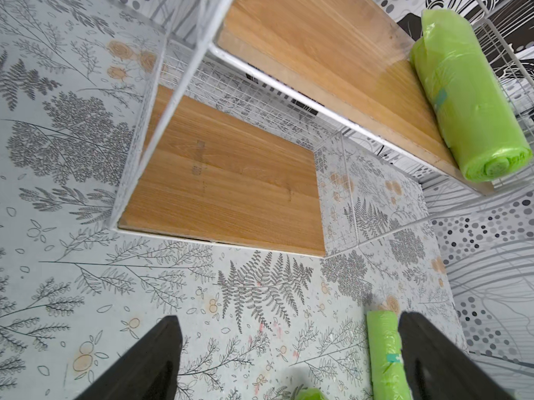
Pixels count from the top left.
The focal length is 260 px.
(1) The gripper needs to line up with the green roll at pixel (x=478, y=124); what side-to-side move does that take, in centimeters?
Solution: Right: 14.7 cm
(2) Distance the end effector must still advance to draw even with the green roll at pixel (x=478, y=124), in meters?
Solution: 0.135 m
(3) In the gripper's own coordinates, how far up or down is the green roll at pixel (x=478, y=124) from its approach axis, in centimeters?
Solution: Up: 3.1 cm
